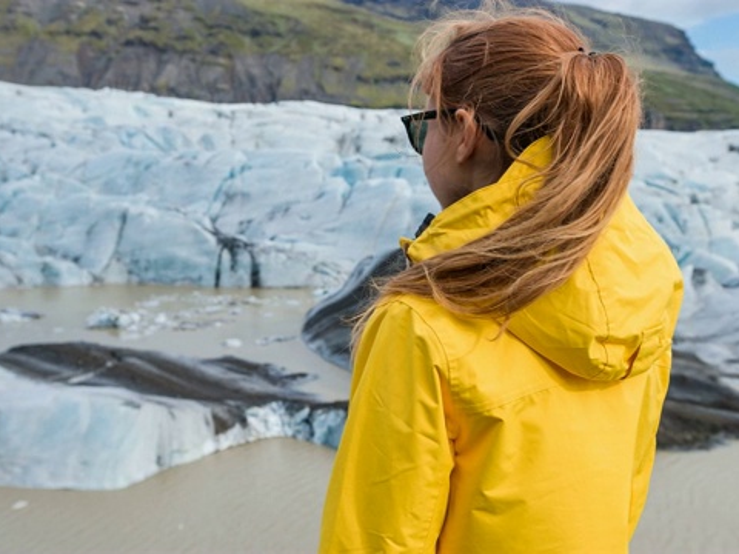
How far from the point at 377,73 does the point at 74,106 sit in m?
33.7

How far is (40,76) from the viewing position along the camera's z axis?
4738 cm

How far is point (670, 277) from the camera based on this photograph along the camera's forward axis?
1253 mm

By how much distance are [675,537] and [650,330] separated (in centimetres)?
416

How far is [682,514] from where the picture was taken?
5129 millimetres

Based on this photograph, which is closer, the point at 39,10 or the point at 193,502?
the point at 193,502

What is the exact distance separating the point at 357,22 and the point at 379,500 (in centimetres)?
6413

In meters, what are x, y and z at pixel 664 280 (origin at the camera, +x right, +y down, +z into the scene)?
(0.45, 0.01, 1.23)

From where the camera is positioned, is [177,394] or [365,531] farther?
[177,394]

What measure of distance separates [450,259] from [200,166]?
15845 mm

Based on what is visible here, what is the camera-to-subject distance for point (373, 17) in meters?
65.4

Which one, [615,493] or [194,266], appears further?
[194,266]

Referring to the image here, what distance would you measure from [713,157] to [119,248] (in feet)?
44.0

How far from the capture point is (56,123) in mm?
19172

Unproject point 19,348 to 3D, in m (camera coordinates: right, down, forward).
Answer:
(-3.26, 0.67, 7.81)

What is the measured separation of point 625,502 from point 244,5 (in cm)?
6111

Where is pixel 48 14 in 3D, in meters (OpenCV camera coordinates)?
(-20.49, -16.77, 53.55)

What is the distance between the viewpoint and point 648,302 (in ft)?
3.93

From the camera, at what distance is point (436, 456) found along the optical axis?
3.62 feet

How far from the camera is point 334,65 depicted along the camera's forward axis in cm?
5359

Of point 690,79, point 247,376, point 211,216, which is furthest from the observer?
point 690,79

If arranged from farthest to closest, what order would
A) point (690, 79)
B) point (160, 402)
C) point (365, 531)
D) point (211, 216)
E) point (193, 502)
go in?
point (690, 79), point (211, 216), point (160, 402), point (193, 502), point (365, 531)

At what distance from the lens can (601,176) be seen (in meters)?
1.18
